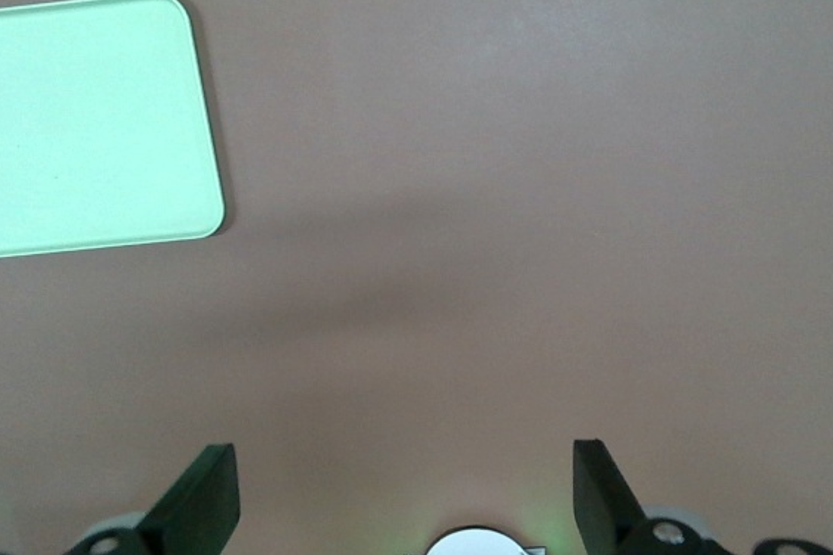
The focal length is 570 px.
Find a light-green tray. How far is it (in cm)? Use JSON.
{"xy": [90, 143], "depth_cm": 63.2}
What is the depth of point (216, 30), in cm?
60.4
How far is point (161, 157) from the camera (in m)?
0.63
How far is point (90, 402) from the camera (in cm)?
71.2
